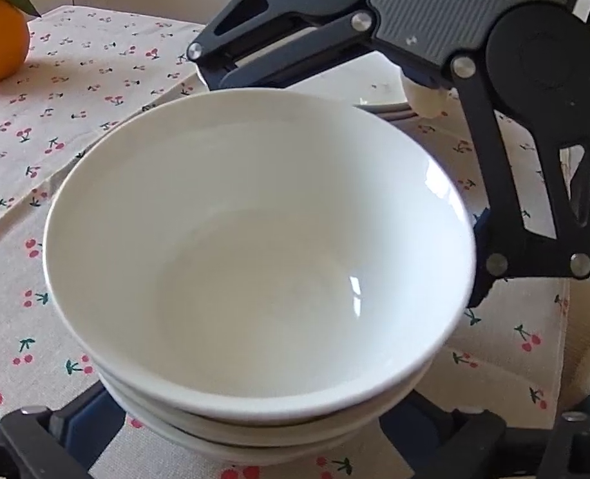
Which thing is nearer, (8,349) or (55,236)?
(55,236)

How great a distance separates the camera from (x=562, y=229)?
0.427ft

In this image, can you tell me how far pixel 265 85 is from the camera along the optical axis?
0.569 ft

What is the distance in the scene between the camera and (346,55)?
0.16 meters

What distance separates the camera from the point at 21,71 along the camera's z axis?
0.38 m

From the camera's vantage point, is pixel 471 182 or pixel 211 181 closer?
pixel 211 181

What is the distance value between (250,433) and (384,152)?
0.297 feet

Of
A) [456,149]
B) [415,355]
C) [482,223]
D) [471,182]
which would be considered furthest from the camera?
[456,149]

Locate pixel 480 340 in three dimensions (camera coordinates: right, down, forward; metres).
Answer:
(0.086, 0.045, 0.206)

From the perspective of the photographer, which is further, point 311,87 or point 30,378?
point 311,87

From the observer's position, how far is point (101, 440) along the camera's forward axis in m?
0.11

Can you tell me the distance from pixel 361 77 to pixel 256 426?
314mm

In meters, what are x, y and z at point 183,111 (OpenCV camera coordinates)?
(-0.034, -0.041, 0.145)

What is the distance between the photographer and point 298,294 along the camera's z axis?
15.1 centimetres

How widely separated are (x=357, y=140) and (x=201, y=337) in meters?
0.08

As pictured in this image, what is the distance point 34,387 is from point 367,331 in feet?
0.45

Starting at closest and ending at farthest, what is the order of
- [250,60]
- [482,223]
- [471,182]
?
[482,223]
[250,60]
[471,182]

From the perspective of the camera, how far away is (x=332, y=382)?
13.3 centimetres

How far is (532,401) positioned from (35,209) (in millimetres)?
274

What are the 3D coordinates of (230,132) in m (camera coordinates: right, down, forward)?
(-0.020, -0.035, 0.151)

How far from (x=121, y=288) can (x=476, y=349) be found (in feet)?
0.51

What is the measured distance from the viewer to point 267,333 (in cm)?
14.4

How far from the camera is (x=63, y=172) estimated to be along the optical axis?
26.6cm
